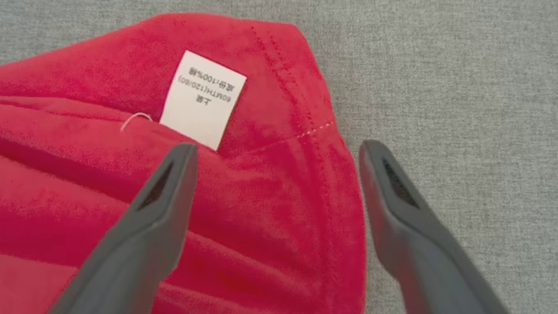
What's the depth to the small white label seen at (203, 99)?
Close to 6.2 inches.
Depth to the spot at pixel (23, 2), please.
It's roughly 7.0 inches from the lens.
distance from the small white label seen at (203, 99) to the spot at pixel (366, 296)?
About 3.9 inches apart.
